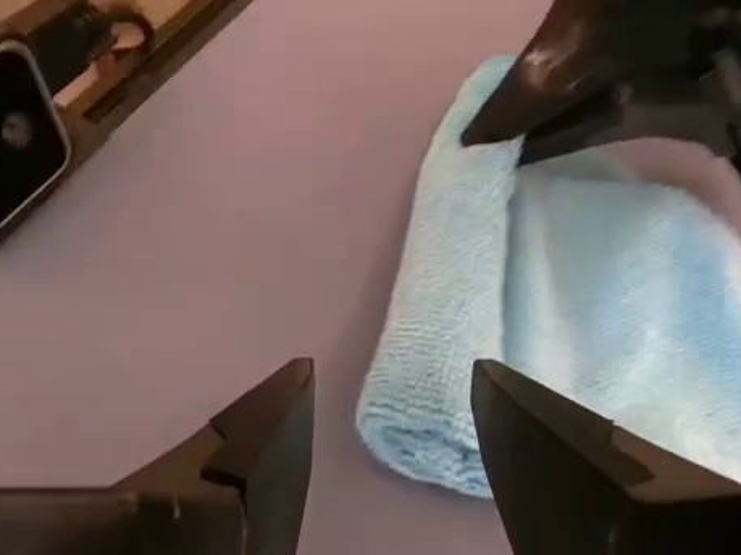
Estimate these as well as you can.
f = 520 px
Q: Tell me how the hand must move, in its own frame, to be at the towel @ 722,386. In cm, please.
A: 13.5 centimeters to the right, then 4.7 centimeters down, then 7.6 centimeters forward.
